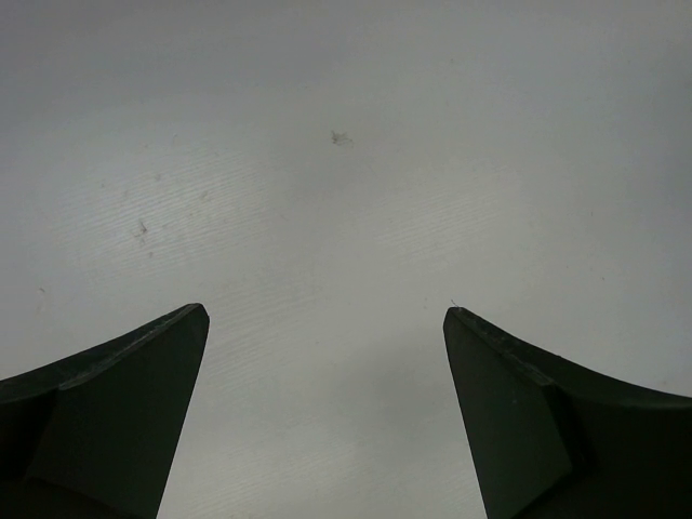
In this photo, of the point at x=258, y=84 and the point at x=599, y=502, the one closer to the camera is the point at x=599, y=502.
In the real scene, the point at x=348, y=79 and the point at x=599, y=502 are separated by 39.7 centimeters, point to point.
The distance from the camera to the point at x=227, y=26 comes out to 38.2 centimeters.
